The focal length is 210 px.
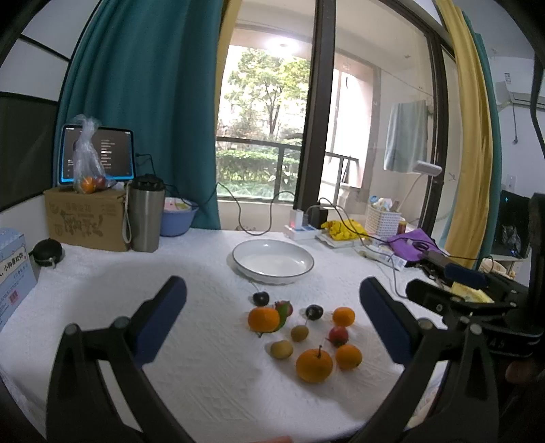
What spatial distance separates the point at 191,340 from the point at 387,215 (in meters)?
0.650

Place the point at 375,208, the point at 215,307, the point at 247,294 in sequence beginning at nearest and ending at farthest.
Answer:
the point at 215,307
the point at 247,294
the point at 375,208

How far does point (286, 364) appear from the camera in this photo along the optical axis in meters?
0.213

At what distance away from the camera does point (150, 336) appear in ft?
0.213

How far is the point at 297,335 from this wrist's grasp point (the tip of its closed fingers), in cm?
17.6

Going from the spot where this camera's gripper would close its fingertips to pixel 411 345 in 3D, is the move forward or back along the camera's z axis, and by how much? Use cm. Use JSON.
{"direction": "back", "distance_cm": 7.5}

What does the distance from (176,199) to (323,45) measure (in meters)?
0.770

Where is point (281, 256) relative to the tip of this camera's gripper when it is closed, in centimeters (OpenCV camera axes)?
(2.6, 5.5, 36.9)

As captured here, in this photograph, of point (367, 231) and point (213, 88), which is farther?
point (367, 231)

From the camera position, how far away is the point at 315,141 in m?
0.680

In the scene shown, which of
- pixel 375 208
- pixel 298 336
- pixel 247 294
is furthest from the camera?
pixel 375 208

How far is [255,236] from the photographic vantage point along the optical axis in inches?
24.41

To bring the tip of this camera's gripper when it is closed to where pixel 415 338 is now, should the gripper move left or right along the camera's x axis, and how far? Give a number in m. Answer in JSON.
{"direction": "right", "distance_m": 0.056}

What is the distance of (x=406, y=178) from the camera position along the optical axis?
1.537 m

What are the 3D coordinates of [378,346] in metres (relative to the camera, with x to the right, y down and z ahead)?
(0.161, 0.190, 0.238)

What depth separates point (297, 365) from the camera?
19.1 cm

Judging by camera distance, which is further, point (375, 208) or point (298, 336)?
point (375, 208)

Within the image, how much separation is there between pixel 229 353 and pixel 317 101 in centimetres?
74.9

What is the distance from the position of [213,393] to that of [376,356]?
22.0 cm

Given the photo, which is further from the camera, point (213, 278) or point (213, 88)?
point (213, 88)

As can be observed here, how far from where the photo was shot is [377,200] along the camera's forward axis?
65.3 centimetres

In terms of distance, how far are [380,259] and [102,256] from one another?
0.693m

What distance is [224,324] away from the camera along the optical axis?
26.7cm

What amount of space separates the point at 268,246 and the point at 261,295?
20.4 cm

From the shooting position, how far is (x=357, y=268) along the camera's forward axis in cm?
48.3

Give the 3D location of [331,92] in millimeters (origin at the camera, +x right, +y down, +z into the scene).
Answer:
(217, -457, 631)

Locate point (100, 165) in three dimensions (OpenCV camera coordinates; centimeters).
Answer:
(-40.8, -12.8, 36.1)
